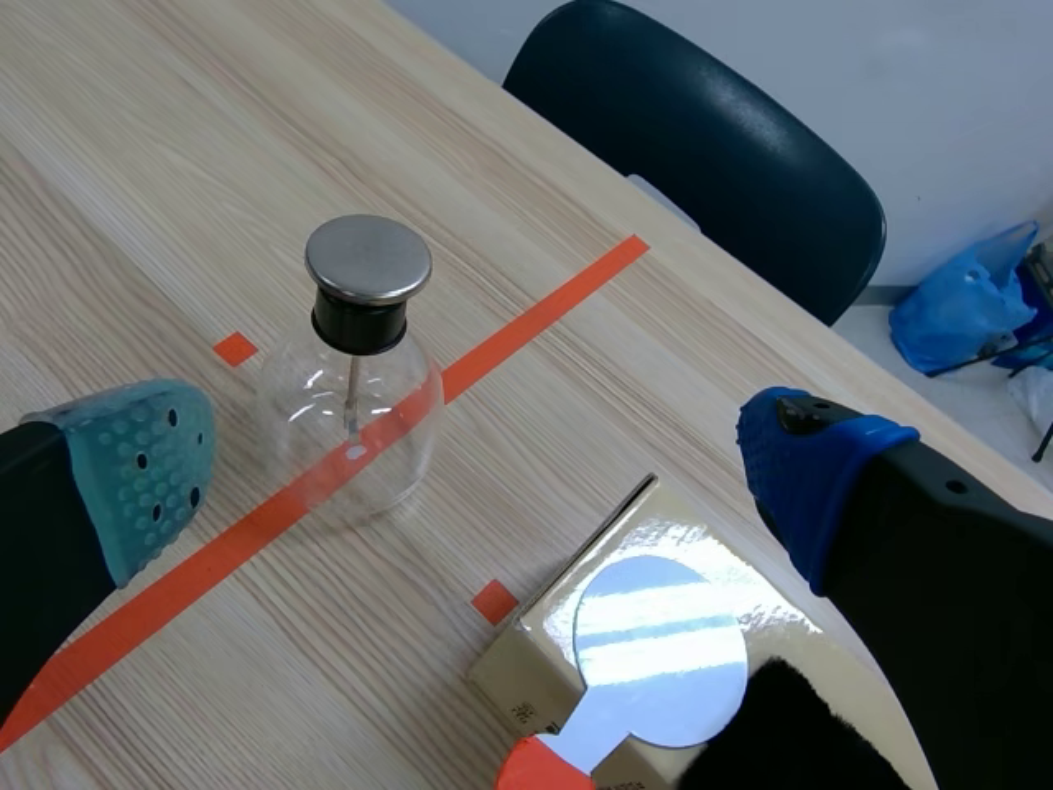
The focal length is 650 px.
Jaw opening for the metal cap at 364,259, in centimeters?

About 5.0 centimeters

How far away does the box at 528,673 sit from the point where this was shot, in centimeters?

About 25.7 centimeters

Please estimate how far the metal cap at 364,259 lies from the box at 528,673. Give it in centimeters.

About 17.9 centimeters

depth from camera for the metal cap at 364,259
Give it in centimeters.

About 26.0 centimeters

